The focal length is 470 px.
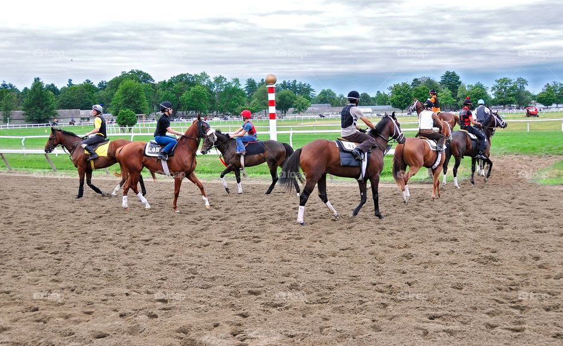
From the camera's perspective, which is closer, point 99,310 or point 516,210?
point 99,310

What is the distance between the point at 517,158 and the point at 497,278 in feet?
40.2

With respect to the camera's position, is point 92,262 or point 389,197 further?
point 389,197

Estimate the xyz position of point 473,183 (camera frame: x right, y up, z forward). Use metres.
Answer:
(5.33, -0.29, 13.04)

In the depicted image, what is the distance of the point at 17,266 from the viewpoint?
6.86m

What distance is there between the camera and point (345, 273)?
6.29 metres

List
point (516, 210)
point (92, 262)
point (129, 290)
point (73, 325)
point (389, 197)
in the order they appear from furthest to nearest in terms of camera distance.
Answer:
point (389, 197) > point (516, 210) > point (92, 262) > point (129, 290) > point (73, 325)

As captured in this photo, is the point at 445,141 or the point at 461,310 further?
the point at 445,141

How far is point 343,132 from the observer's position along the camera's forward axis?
9512mm

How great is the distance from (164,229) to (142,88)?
216ft

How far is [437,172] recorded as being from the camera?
37.6ft

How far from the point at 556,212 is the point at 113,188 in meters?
11.5

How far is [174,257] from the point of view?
23.7 ft

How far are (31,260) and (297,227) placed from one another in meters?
4.45

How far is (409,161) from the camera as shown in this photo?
11.1 meters

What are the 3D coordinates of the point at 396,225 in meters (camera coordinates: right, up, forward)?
(2.15, -0.98, 8.77)

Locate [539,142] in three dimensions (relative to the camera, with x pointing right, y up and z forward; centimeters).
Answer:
(1061, 123, 1933)

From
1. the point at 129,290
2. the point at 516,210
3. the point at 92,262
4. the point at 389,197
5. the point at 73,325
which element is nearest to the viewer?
the point at 73,325

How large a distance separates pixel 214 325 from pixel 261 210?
564 centimetres

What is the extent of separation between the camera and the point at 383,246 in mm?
7522

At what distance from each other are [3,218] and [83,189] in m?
3.70

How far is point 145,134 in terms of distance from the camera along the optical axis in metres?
18.8

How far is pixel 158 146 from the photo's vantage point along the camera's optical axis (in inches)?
423
